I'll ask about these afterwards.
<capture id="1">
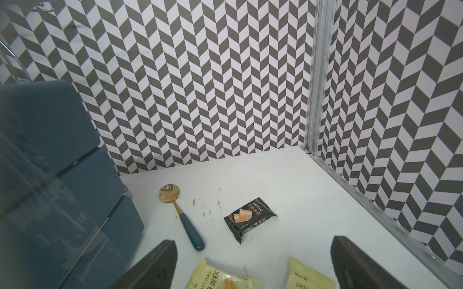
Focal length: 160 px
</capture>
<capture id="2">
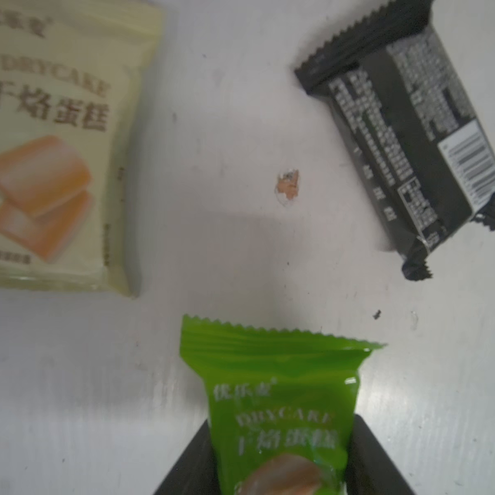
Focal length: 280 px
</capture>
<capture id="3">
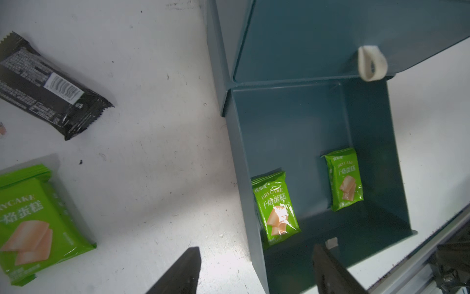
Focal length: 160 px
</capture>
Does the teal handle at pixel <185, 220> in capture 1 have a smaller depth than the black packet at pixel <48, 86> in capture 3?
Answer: No
